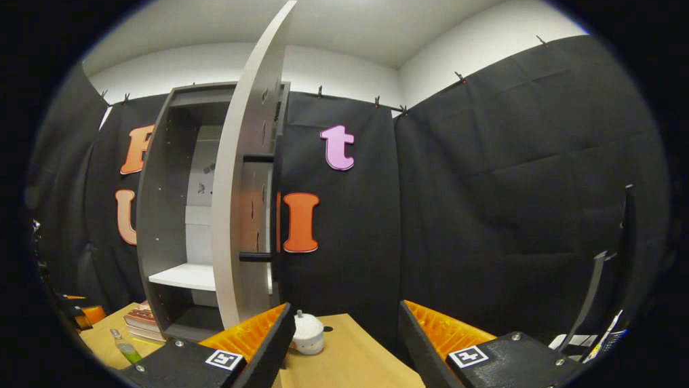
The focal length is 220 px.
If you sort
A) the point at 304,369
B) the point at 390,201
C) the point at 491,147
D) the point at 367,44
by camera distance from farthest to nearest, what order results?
the point at 367,44
the point at 390,201
the point at 491,147
the point at 304,369

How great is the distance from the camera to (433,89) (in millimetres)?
1629

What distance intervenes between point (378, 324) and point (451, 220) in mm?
819

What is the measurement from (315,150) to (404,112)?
770mm

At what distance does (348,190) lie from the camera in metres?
1.202

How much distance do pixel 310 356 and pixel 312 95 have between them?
1.508 meters

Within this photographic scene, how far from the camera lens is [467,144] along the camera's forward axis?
0.900 metres

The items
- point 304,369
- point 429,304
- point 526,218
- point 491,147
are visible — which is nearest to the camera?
point 304,369

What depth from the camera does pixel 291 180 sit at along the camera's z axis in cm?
112.0

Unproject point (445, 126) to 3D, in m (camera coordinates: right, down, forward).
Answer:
(0.546, -0.425, 1.047)

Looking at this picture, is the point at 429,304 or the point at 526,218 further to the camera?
the point at 429,304

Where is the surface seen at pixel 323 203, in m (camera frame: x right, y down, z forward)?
(-0.113, 0.055, 1.147)

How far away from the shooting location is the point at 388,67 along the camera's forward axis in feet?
7.316

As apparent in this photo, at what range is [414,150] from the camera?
129.5 cm

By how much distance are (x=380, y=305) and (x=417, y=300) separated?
22.0cm

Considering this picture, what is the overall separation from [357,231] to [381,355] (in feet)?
2.458

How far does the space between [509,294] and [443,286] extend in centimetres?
37.1

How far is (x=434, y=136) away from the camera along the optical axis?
44.47 inches

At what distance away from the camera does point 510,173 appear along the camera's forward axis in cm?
68.0

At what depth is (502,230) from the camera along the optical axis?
0.690 meters

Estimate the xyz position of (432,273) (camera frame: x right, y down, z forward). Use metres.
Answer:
(0.462, 0.460, 0.995)

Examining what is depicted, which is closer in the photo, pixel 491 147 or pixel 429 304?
pixel 491 147

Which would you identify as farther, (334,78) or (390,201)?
(334,78)
